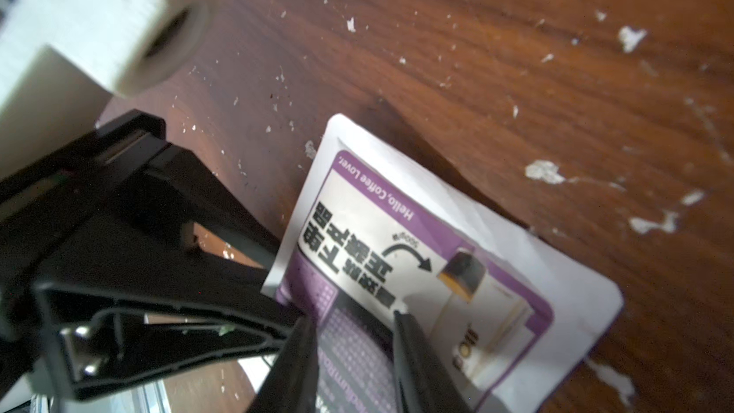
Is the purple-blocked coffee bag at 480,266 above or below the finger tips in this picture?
Above.

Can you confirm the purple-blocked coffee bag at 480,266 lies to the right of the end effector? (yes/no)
Yes.

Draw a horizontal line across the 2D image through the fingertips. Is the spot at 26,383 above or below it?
Below.

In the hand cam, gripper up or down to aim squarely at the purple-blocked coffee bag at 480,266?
Up.

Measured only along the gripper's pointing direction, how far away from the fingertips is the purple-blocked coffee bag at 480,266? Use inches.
~0.3 inches.

